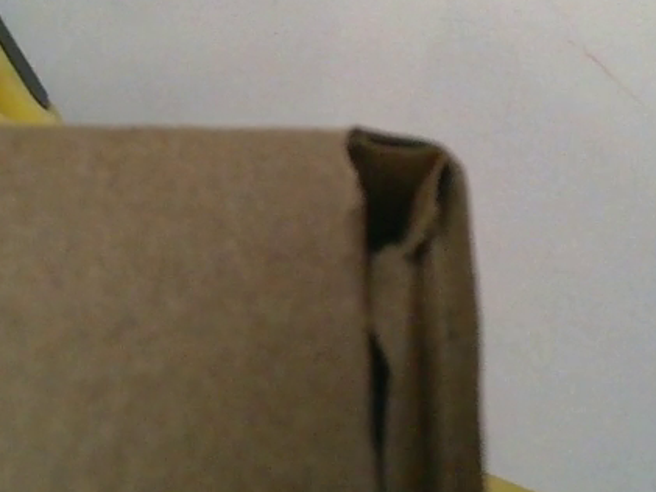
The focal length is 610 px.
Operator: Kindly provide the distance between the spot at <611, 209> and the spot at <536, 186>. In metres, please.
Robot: 0.027m
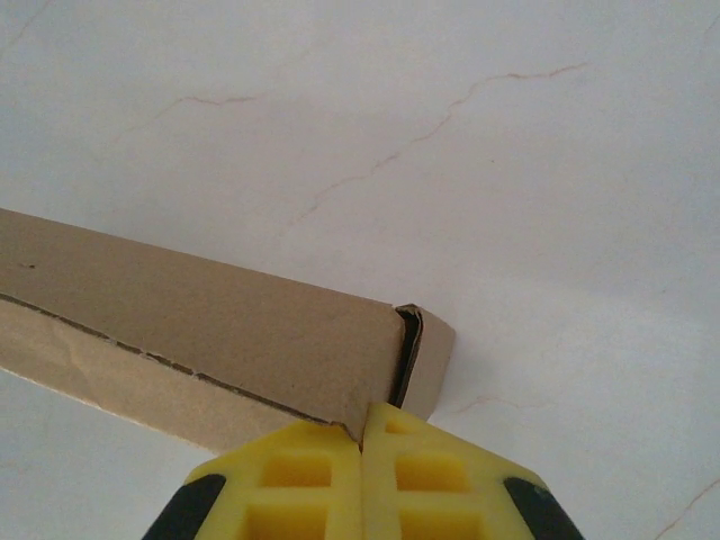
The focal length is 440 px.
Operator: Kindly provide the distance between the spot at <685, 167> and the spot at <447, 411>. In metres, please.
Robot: 0.199m
